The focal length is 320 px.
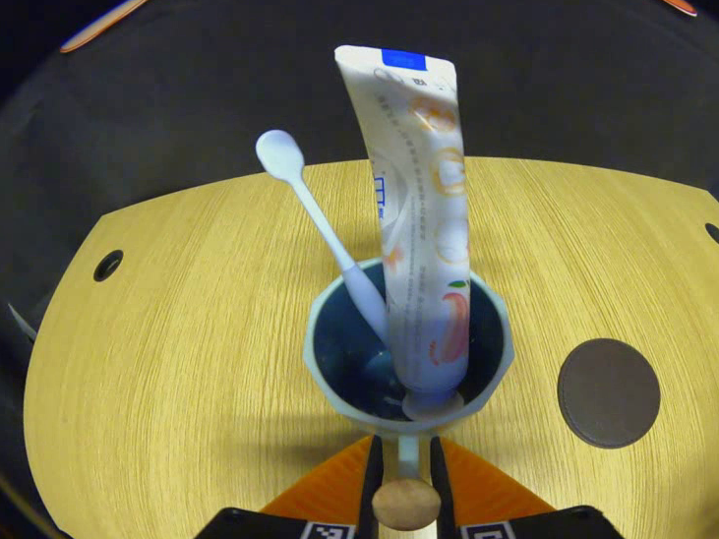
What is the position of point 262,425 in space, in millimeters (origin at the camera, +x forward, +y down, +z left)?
(189, 120, 73)

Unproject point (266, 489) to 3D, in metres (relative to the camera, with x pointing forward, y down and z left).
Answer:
(0.156, 0.161, 0.071)

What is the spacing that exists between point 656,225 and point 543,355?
0.295 m

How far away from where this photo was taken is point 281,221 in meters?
0.329

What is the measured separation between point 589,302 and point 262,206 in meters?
0.359

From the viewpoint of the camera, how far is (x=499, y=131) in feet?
1.068

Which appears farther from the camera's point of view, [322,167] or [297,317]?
[322,167]

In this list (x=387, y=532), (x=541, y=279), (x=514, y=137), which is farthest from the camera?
(x=514, y=137)

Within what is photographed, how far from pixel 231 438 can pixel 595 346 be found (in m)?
0.286

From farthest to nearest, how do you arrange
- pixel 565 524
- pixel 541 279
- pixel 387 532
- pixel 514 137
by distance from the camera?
pixel 514 137
pixel 541 279
pixel 387 532
pixel 565 524

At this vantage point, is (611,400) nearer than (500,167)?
Yes

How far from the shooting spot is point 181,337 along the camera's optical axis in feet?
0.812

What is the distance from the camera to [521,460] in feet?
0.472

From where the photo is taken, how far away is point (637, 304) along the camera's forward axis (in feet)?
0.669

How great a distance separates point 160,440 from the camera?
0.603 ft

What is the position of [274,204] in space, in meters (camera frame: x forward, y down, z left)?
(0.354, -0.088, 0.100)

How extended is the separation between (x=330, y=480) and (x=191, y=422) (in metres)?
0.164

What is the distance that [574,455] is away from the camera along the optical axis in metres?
0.136

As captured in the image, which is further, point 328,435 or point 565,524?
point 328,435

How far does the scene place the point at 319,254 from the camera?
28.9 centimetres

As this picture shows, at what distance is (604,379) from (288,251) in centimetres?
29.9

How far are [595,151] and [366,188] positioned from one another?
327 millimetres

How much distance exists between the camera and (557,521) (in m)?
0.044
